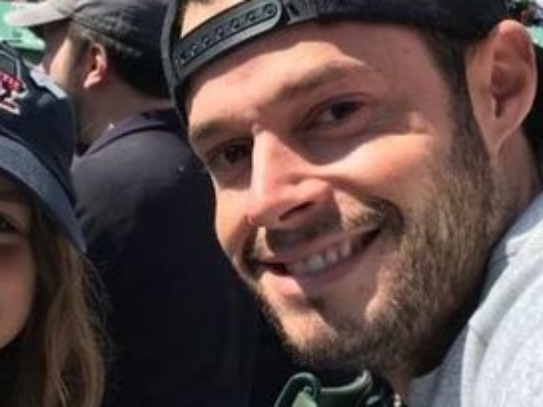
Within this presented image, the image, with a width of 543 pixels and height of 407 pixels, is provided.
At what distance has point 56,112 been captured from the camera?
1.66 m

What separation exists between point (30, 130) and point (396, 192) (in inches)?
21.6

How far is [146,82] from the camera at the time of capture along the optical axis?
123 inches

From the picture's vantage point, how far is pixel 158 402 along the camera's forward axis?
105 inches

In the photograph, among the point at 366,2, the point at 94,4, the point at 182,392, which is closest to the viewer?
the point at 366,2

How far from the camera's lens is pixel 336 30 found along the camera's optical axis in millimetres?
1266

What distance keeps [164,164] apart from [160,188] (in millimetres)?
63

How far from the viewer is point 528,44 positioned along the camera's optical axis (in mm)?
1419

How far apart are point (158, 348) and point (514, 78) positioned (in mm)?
1450

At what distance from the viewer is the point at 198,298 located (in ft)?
8.95

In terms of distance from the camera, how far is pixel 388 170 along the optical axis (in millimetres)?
1265

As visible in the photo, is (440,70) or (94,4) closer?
(440,70)

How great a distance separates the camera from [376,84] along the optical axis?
1266 mm

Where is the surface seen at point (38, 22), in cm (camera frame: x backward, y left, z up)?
(-327, 60, 47)

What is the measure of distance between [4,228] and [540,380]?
905 millimetres

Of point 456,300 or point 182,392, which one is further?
point 182,392

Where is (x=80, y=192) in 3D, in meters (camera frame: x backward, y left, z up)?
(-2.65, 0.41, 0.02)

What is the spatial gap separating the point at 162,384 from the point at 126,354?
10 centimetres

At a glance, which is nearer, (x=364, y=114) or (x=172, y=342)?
(x=364, y=114)

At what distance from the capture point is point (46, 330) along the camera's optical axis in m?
1.68

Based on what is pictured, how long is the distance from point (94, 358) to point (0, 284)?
9.2 inches

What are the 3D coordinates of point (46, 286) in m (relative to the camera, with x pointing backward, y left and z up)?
(-1.66, 0.30, -0.11)

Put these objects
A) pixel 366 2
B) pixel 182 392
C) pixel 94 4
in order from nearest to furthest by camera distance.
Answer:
pixel 366 2 → pixel 182 392 → pixel 94 4
